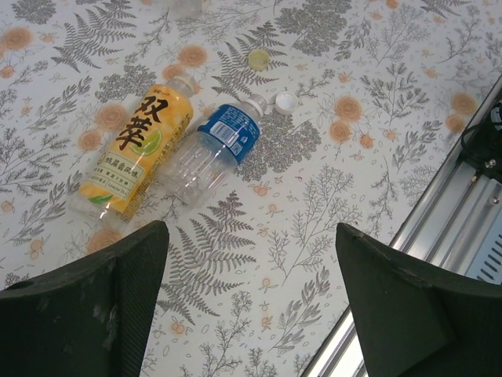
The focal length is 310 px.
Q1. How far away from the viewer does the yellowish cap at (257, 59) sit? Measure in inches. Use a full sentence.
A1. Looking through the camera, the yellowish cap at (257, 59) is about 18in away.

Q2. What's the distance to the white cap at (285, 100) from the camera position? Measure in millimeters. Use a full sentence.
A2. The distance from the camera to the white cap at (285, 100) is 431mm.

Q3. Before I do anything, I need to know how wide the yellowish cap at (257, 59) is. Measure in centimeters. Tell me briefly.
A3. The yellowish cap at (257, 59) is approximately 3cm in width.

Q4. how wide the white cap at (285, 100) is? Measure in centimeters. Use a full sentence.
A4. The physical width of the white cap at (285, 100) comes out to 3cm.

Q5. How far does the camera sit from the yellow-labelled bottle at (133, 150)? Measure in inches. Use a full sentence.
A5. From the lens, the yellow-labelled bottle at (133, 150) is about 13in away.

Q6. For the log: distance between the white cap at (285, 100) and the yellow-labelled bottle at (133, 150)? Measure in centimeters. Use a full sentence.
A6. In the real scene, the white cap at (285, 100) and the yellow-labelled bottle at (133, 150) are separated by 22cm, point to point.

